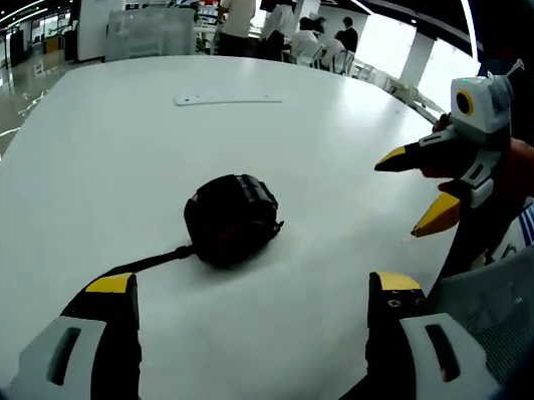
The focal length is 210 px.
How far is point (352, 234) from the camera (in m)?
0.269
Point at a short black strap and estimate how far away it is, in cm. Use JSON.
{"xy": [154, 260], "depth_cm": 18.3}
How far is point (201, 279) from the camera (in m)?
0.184
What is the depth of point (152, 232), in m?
0.207
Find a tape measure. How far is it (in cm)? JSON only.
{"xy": [231, 218], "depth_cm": 17.3}
